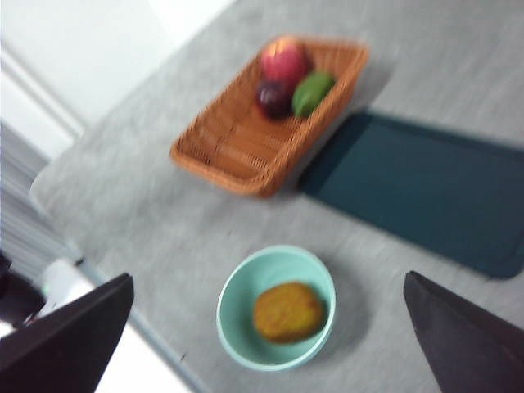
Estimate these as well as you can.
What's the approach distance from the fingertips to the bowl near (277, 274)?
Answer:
Approximately 24.8 cm.
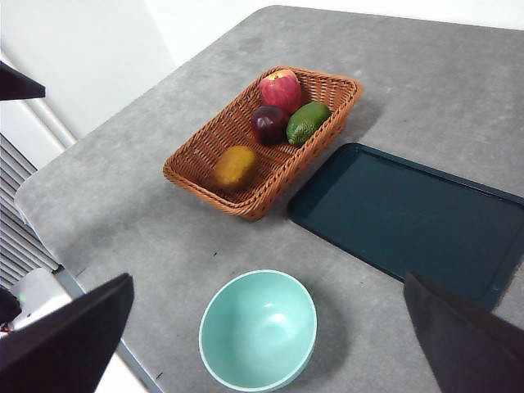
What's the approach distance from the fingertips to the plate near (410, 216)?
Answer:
Approximately 31.1 cm.
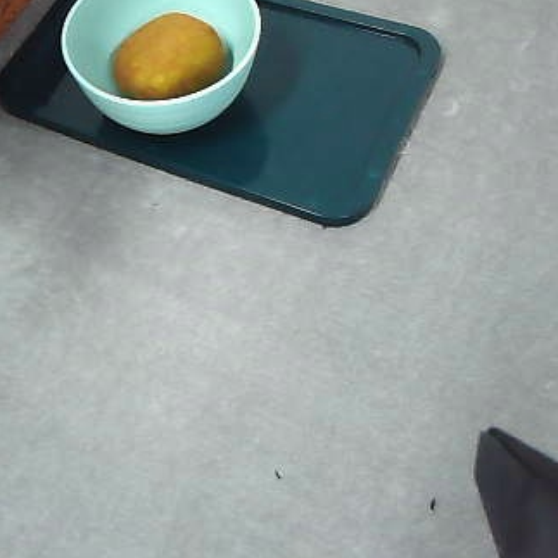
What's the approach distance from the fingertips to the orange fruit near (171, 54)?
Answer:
Approximately 38.3 cm.
